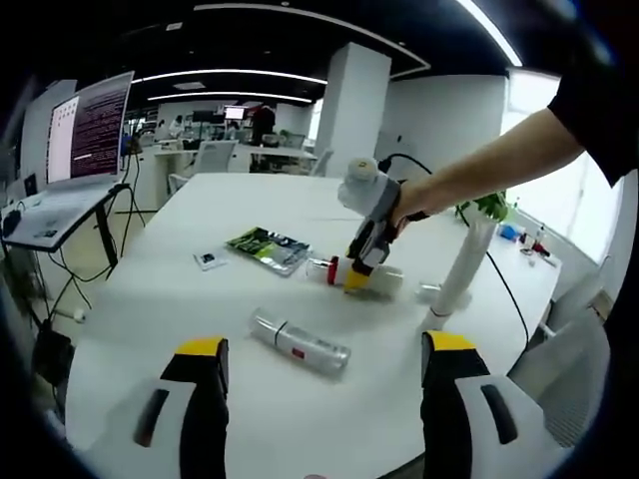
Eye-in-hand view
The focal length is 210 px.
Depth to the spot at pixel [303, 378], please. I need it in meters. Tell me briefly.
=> It's 0.196 m away.
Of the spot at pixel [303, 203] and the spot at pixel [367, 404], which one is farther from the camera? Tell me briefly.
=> Farther: the spot at pixel [303, 203]
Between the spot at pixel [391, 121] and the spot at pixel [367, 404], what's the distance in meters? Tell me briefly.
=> Somewhere around 4.258 m.
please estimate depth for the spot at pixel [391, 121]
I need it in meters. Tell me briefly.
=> The spot at pixel [391, 121] sits about 3.443 m away.
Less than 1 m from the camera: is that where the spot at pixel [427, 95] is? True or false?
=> false
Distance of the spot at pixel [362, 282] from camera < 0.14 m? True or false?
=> false
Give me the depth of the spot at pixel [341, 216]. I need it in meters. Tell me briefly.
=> Close to 0.663 m.
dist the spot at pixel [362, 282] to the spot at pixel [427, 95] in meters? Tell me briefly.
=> My estimate is 3.729 m.
